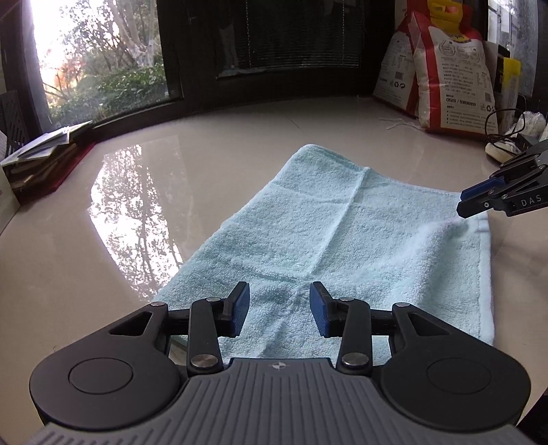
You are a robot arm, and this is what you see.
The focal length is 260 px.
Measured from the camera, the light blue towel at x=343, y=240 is 9.4in away.
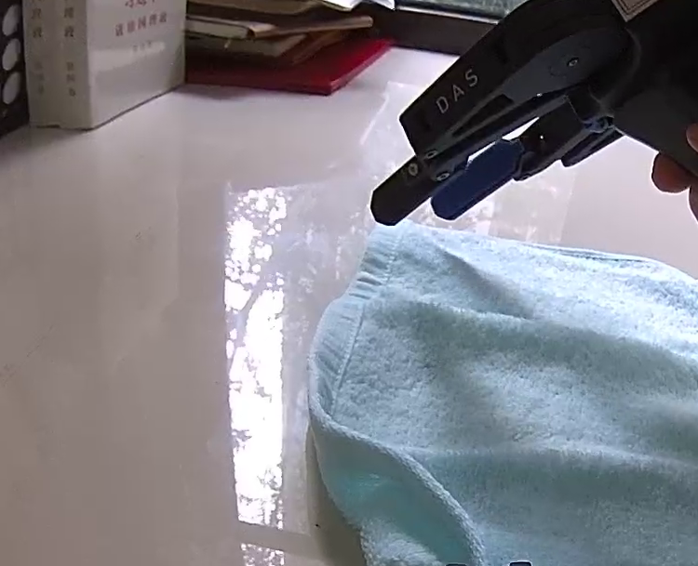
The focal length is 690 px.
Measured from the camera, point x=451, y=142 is 9.6in away.
